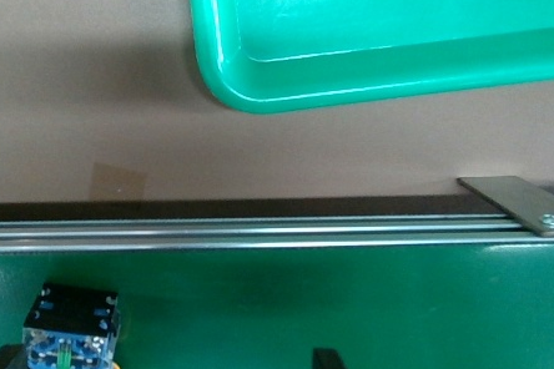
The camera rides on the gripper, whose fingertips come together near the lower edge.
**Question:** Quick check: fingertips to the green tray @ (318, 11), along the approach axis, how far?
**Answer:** Estimated 8.4 cm.

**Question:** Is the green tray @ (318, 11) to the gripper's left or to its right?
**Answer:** Confirmed: right.

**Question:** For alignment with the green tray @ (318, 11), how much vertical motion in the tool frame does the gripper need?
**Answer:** About 13.5 cm up.

